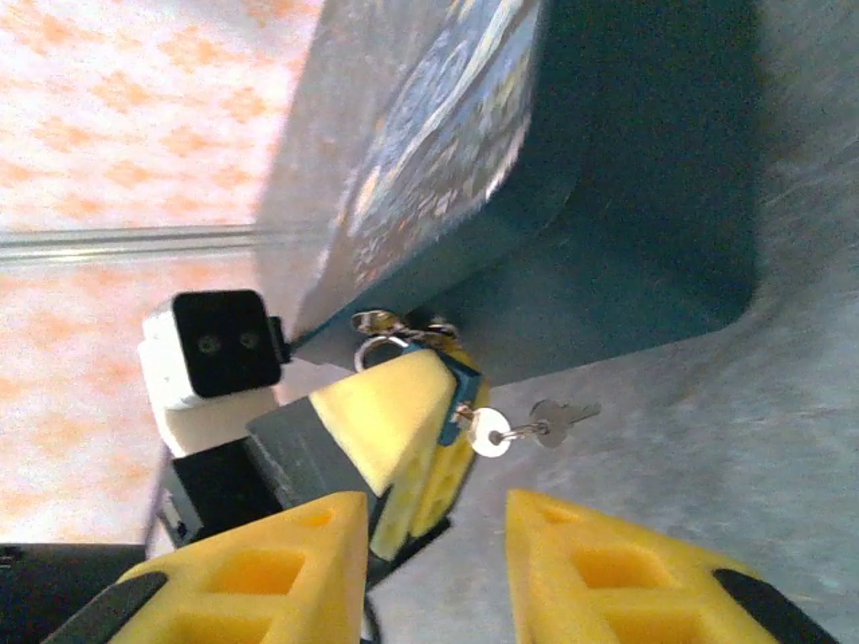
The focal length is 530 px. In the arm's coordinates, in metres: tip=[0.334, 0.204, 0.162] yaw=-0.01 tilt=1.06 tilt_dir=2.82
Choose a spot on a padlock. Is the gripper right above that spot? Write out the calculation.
Padlock: pixel (466, 387)
Spot straight below the gripper: (827, 384)
Gap right in the image: about -0.048 m
Gap up in the image: about 0.004 m
Image right, in the arm's axes = (cos(yaw), sin(yaw)) = (cos(-0.01), sin(-0.01)) = (1.000, -0.010)
Image up, in the arm's axes = (-sin(yaw), cos(yaw)) = (0.010, 1.000)
Move = gap right * image right + gap up * image up = -0.048 * (1.000, -0.010) + 0.004 * (0.010, 1.000) = (-0.048, 0.004) m
New position = tip + move = (0.334, 0.204) + (-0.048, 0.004) = (0.286, 0.208) m
Distance to move = sqrt((-0.048)^2 + 0.004^2) = 0.048 m
Lined up (within 0.02 m)? 0.048 >= 0.02, so no
